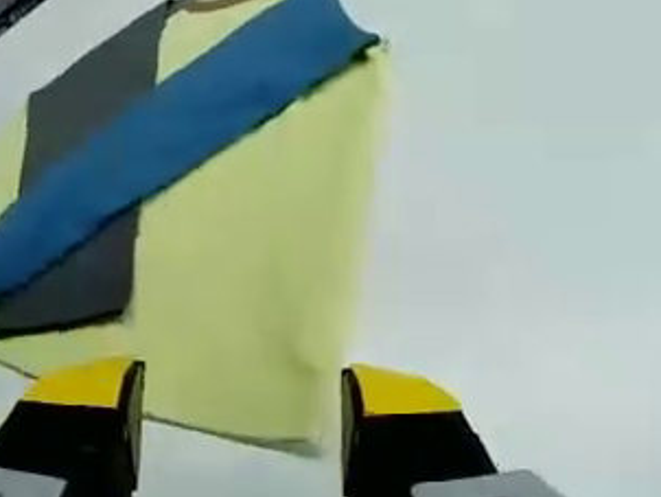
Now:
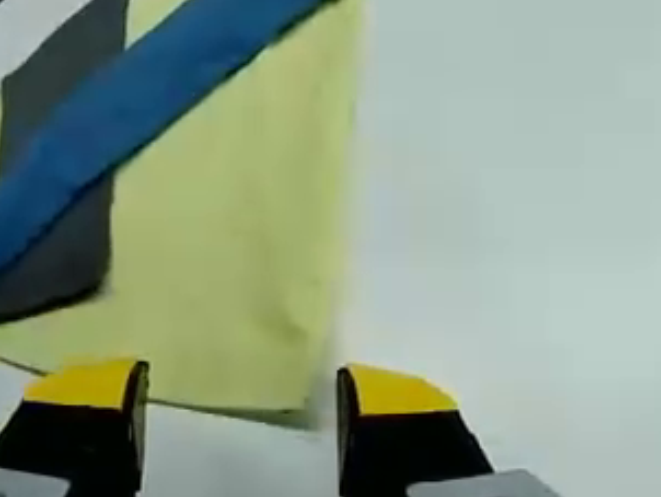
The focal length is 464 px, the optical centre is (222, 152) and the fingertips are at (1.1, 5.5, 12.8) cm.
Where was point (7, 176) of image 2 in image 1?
[31, 193]
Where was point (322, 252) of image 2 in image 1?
[337, 300]
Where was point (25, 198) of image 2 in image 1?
[48, 217]
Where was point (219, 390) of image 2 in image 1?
[231, 417]
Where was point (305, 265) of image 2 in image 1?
[319, 310]
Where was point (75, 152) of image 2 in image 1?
[102, 179]
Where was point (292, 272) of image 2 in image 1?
[307, 315]
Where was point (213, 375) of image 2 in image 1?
[225, 402]
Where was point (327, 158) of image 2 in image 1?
[346, 215]
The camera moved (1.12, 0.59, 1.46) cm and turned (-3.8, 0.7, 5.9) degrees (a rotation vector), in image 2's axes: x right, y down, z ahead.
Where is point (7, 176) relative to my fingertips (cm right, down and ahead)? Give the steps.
Same point in image 1: (31, 193)
Lens distortion: too large to triangulate
Estimated depth ≈ 28.5 cm
Right of the camera ≈ -14.3 cm
Down from the camera ≈ 1.6 cm
From the fingertips = (right, down, depth) - fingertips = (-14.3, 1.6, 28.5) - (1.1, 5.5, 12.8) = (-15.4, -3.9, 15.7) cm
Between the fingers? no
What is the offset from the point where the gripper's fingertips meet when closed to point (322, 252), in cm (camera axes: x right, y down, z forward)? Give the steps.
Same point in image 1: (337, 300)
Lens distortion: too large to triangulate
Estimated depth ≈ 15.4 cm
Right of the camera ≈ 3.5 cm
Down from the camera ≈ 3.5 cm
From the fingertips = (right, down, depth) - fingertips = (3.5, 3.5, 15.4) - (1.1, 5.5, 12.8) = (2.4, -2.0, 2.6) cm
Between the fingers? no
